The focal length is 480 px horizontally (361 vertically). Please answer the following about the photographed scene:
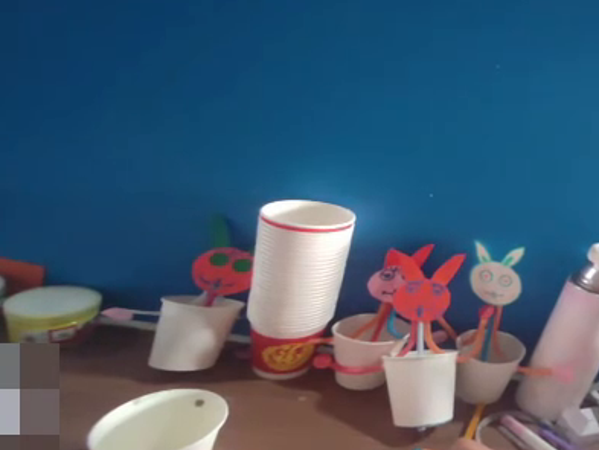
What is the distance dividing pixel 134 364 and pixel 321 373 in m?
0.165

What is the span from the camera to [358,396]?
0.481m

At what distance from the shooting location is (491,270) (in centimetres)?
43.5

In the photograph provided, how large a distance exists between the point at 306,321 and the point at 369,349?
6.8cm

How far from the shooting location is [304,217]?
436mm

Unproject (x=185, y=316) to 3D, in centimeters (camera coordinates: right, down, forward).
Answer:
(-8.8, 10.5, 49.7)

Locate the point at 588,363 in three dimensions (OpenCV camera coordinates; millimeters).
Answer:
(247, 173, 378)

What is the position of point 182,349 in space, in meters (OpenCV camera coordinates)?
(-0.090, 0.145, 0.501)

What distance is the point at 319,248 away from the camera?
0.431m

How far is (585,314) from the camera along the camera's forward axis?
35.9 centimetres

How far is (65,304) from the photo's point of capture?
56.9cm

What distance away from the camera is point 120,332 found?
56.9cm

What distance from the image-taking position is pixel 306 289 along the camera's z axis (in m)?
0.447

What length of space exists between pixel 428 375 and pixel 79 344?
0.324 m

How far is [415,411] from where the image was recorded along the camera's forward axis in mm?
415
